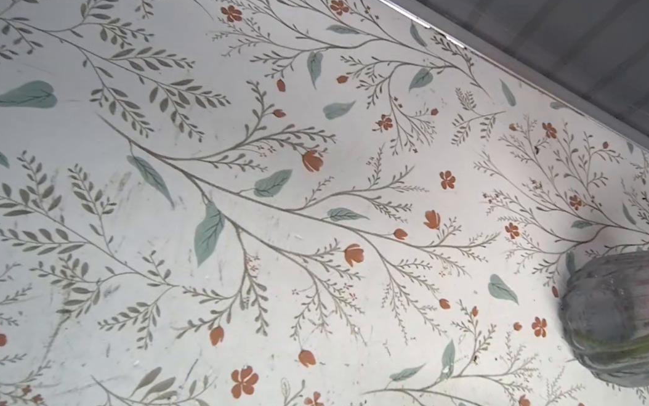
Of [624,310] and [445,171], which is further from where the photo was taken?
[445,171]

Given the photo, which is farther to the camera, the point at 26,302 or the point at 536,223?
the point at 536,223

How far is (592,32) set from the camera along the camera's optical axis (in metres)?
0.388

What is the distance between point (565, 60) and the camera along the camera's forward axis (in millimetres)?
427

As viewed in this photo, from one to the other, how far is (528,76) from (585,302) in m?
0.236

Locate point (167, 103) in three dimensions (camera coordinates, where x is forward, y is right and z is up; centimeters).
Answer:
(31.7, -10.3, 6.3)

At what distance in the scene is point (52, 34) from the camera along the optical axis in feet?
1.035

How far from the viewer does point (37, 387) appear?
0.249 metres

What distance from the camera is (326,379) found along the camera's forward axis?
276mm

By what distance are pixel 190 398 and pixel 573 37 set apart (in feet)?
1.504

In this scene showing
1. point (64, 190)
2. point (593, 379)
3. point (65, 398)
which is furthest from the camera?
point (593, 379)

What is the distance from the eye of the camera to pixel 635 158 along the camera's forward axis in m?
0.418

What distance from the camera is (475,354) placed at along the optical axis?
302 millimetres

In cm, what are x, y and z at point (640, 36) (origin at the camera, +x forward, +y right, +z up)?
(37.2, 32.3, 16.1)

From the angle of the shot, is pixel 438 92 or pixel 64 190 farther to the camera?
pixel 438 92

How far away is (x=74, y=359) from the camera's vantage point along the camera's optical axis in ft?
0.840

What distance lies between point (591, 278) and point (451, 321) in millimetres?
123

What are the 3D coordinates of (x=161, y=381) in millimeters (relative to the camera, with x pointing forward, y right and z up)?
(260, -89, -96)

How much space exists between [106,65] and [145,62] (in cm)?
2.3

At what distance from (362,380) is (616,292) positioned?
201mm

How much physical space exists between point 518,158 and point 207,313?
0.297m

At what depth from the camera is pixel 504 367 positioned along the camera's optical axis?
0.995ft

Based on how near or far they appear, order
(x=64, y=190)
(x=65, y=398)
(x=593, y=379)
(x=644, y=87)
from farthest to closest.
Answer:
(x=644, y=87) > (x=593, y=379) > (x=64, y=190) > (x=65, y=398)
